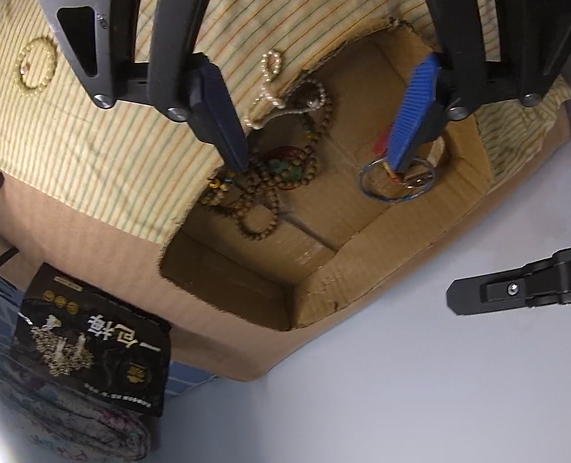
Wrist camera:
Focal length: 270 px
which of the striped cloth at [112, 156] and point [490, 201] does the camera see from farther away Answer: point [490, 201]
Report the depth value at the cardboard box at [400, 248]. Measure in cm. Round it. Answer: 24
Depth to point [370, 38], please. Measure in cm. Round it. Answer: 16
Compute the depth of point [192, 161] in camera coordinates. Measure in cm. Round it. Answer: 22
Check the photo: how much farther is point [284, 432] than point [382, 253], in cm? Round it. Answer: 14
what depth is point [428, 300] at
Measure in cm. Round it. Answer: 33
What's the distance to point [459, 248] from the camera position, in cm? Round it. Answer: 32
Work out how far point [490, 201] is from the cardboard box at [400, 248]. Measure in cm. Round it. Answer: 17
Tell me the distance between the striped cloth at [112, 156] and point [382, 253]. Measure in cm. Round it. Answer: 27
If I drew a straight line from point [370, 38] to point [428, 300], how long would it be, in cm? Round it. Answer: 32
